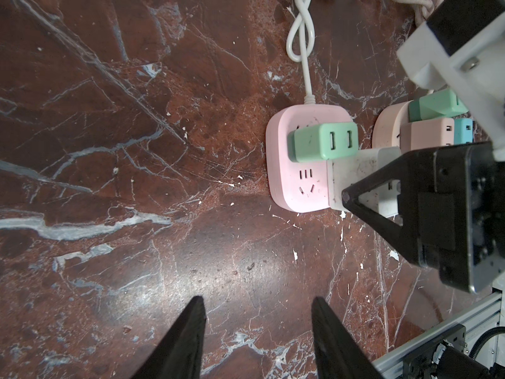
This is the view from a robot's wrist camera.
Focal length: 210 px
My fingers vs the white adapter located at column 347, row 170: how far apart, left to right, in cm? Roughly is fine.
8 cm right.
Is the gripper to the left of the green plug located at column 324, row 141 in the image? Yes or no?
yes
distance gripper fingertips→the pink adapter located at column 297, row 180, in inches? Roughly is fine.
5 in in a straight line.
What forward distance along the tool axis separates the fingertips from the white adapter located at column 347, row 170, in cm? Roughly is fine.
That'd be 12 cm.
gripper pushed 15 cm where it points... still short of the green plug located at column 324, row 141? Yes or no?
no
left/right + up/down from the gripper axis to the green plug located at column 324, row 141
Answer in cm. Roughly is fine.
You'd move 5 cm right and 5 cm up.
